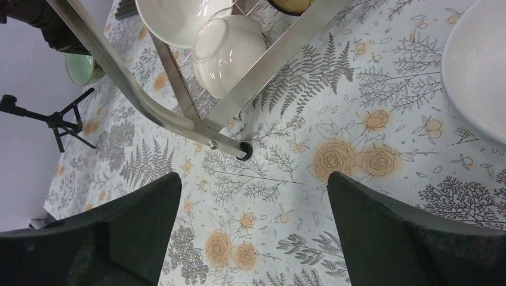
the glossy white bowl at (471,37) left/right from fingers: Right by 0.142 m
